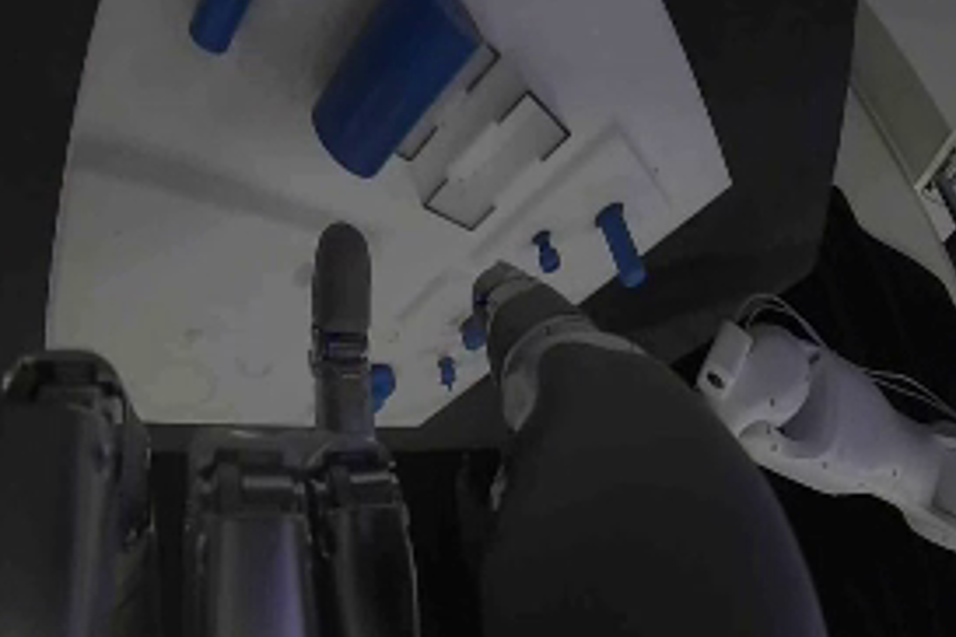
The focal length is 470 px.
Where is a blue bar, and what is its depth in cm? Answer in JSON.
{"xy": [414, 36], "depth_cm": 12.7}
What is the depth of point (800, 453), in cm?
44.1
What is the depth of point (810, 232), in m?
0.434
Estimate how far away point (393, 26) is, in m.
0.128
